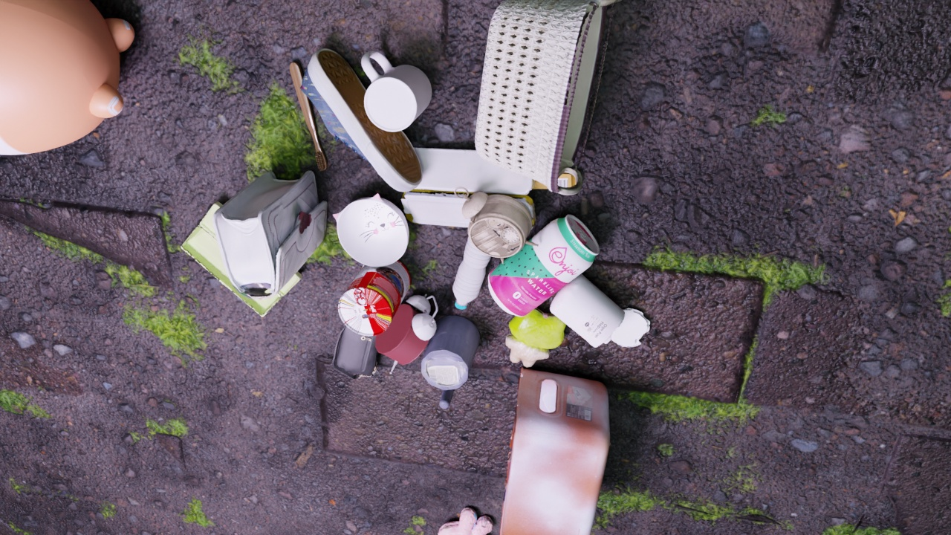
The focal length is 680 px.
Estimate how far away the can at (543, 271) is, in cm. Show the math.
Endpoints: (496, 303), (588, 229)
True size ≈ 18.0 cm
Apparent size = √((588 - 496)² + (303 - 229)²) = 118 px
Depth = focal length × true size / apparent size = 680 × 18.0 / 118 = 103.7 cm
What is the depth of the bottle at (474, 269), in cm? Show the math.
Endpoints: (478, 248), (458, 309)
True size ≈ 10.2 cm
Apparent size = √((478 - 458)² + (309 - 248)²) = 64 px
Depth = focal length × true size / apparent size = 680 × 10.2 / 64 = 108.4 cm
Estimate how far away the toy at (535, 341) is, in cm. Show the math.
Endpoints: (506, 337), (564, 337)
True size ≈ 9.6 cm
Apparent size = 564 - 506 = 58 px
Depth = focal length × true size / apparent size = 680 × 9.6 / 58 = 112.6 cm
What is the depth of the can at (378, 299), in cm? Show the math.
Endpoints: (398, 261), (356, 333)
True size ≈ 13.4 cm
Apparent size = √((398 - 356)² + (333 - 261)²) = 83 px
Depth = focal length × true size / apparent size = 680 × 13.4 / 83 = 109.8 cm
